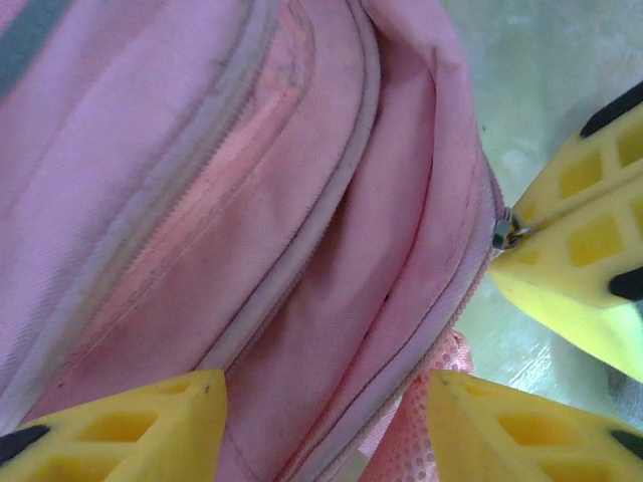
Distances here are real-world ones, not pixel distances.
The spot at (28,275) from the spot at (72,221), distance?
It's about 1.5 centimeters.

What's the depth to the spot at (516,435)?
Close to 7.1 centimeters.

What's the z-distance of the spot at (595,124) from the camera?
Maybe 9.0 centimeters.

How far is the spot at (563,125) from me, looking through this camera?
Roughly 22.1 centimeters from the viewpoint.

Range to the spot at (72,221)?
Depth: 8.3 centimeters.

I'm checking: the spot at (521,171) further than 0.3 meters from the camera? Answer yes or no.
no

